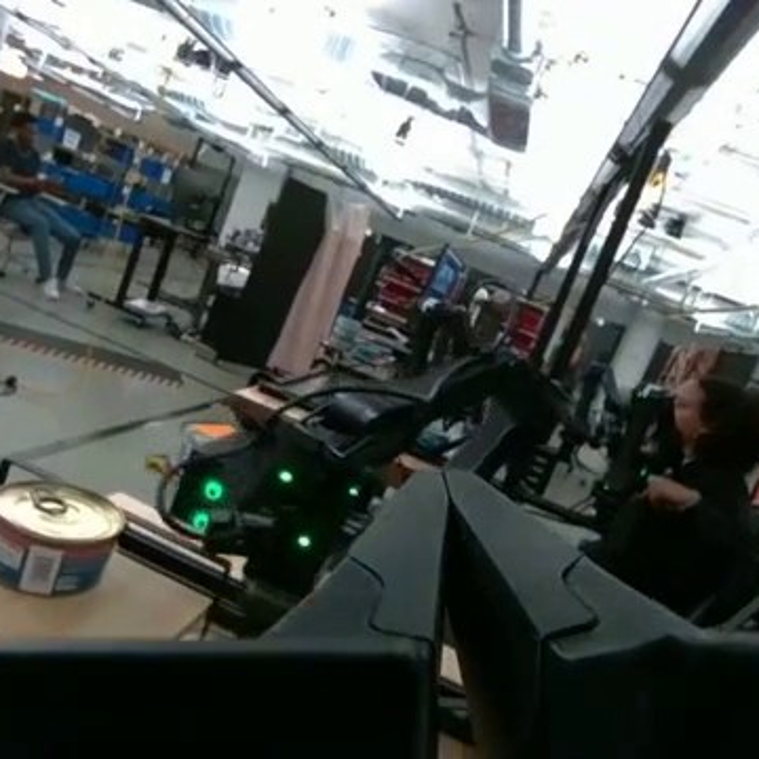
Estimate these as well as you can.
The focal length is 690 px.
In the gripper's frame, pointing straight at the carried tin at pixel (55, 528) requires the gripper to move down.
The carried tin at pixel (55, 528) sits 41.5 cm from the gripper's fingertips.
